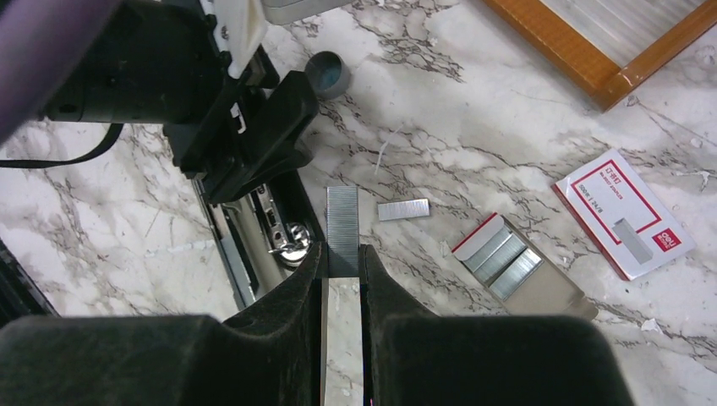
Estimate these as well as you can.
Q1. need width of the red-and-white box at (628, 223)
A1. 4.1 cm

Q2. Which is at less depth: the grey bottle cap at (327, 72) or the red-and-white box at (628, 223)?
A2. the red-and-white box

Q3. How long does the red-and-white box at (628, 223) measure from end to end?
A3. 6.8 cm

